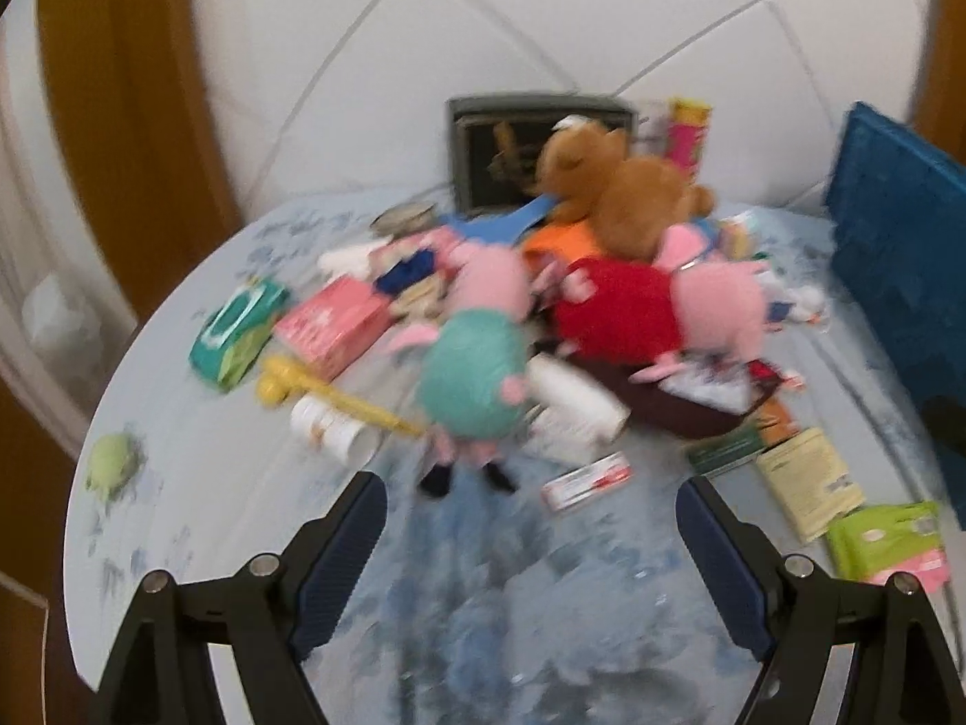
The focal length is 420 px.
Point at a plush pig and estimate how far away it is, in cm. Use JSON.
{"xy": [473, 391], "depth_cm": 31.8}
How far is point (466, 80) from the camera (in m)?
0.59
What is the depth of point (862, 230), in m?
0.43
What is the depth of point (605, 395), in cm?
35.2
